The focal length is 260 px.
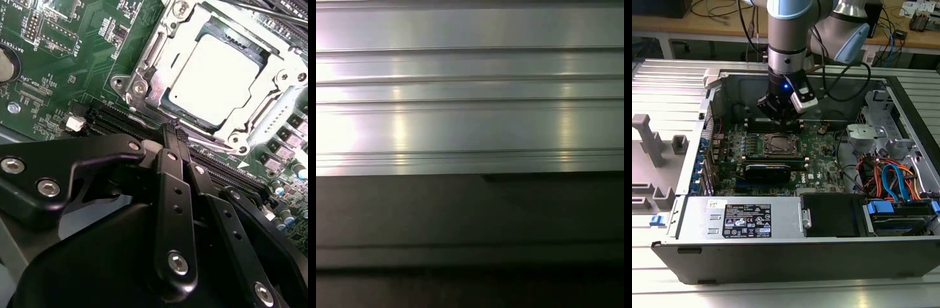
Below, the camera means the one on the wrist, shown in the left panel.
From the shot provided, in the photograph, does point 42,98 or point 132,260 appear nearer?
point 132,260

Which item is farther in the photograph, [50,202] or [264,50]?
[264,50]

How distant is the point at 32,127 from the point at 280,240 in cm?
15.5

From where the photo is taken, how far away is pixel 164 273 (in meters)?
0.061

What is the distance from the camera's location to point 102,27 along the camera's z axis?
0.451ft

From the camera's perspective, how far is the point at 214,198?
0.104m

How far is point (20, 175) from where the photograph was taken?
7.1 cm

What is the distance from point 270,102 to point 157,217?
4.44 inches

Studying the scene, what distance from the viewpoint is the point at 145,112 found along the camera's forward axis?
0.160 m

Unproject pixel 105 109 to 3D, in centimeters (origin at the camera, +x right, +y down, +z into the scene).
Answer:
(-3.0, -2.7, 15.5)

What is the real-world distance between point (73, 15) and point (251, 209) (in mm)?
134

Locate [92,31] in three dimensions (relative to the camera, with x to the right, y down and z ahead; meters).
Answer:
(-0.034, -0.068, 0.138)

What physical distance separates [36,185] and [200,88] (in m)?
0.107

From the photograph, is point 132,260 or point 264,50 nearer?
point 132,260

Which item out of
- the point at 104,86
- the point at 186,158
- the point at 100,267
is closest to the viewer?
the point at 100,267

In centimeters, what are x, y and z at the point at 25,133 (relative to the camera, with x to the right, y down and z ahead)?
(-8.7, -1.4, 16.9)

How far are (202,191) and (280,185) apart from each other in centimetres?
10.9

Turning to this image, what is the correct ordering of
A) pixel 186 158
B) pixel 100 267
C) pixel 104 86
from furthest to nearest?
pixel 104 86, pixel 186 158, pixel 100 267

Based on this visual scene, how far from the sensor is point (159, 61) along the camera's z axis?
0.139m

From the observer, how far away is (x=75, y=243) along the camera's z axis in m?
0.066

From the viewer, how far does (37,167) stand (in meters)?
0.076

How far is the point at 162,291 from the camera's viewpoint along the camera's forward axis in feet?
0.200
